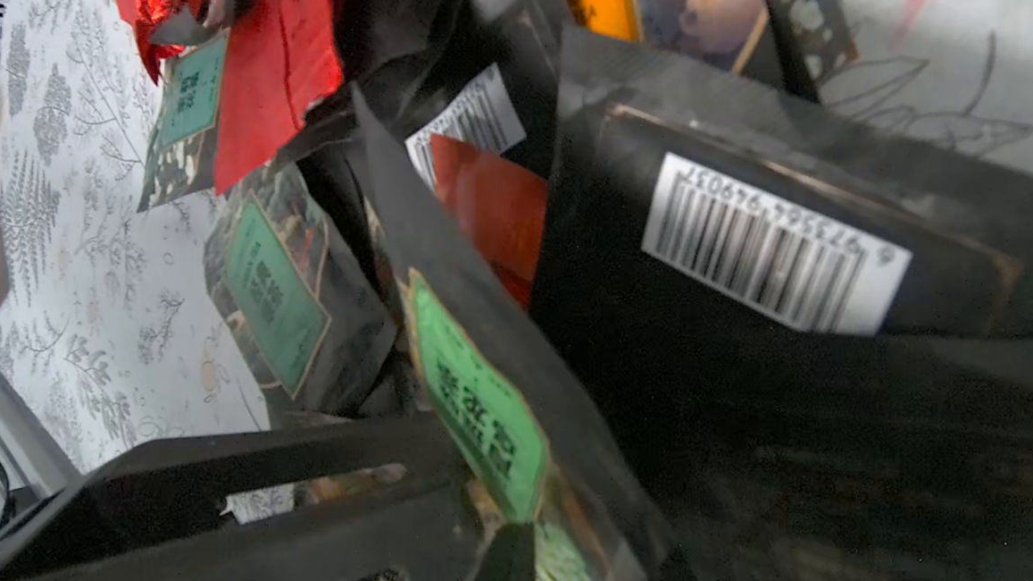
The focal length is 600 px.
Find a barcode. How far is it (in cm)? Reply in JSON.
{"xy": [769, 249], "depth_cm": 9.1}
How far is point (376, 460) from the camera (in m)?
0.148
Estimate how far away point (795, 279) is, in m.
0.089
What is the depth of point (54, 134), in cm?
36.9
